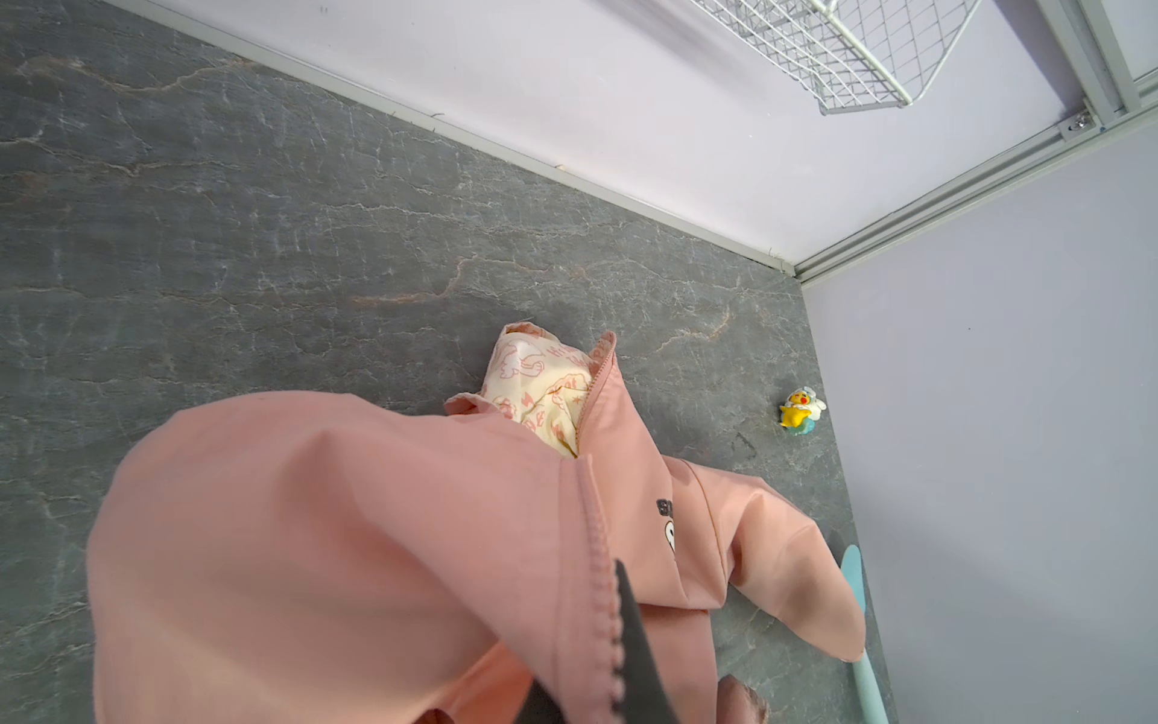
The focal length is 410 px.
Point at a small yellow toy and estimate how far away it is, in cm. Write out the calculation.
Pixel: (802, 411)
Endpoints: (787, 429), (815, 395)
Span in the image = sqrt((815 - 787)^2 + (429 - 395)^2) = 44 px
True span ≈ 6.2 cm
Distance from the camera = focal length * true span / span in the image = 410 * 6.2 / 44 = 57.8 cm
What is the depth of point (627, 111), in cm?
46.6
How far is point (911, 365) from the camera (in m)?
0.628
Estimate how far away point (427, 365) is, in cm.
35.6
